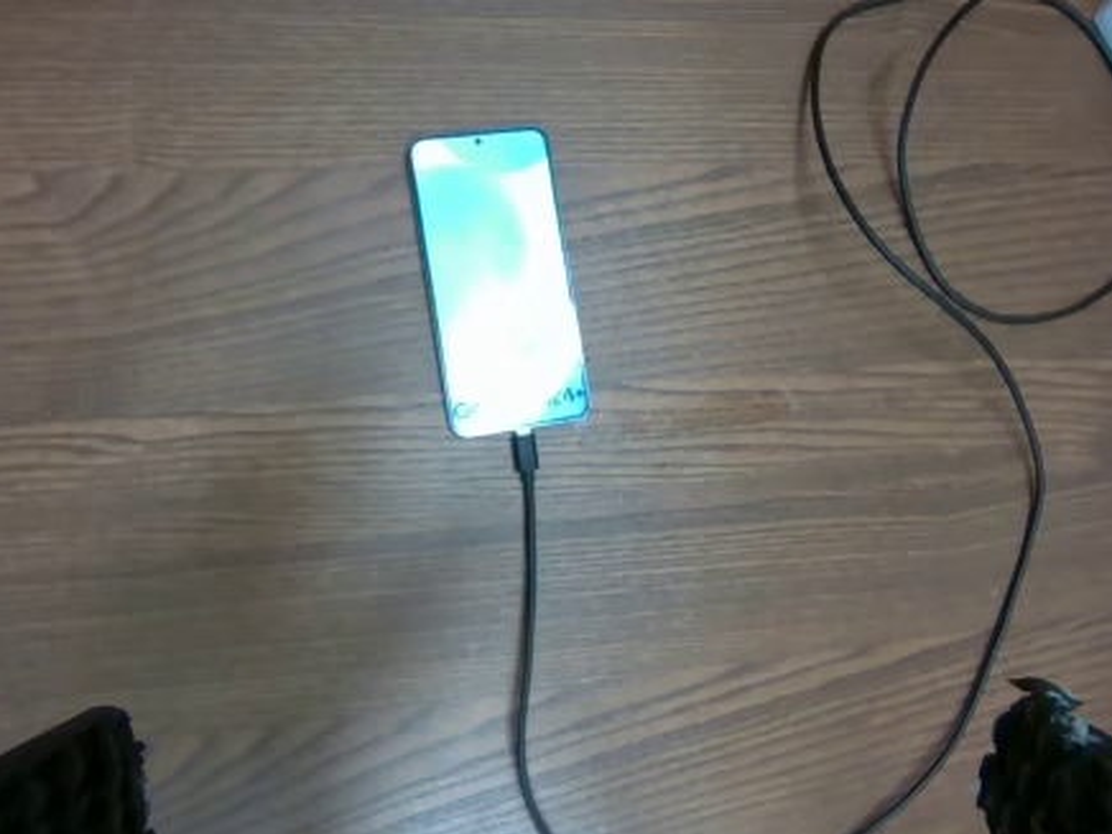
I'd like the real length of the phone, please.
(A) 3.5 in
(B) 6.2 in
(B) 6.2 in
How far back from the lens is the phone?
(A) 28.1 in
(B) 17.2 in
(B) 17.2 in
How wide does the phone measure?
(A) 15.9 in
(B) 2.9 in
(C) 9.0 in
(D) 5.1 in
(B) 2.9 in
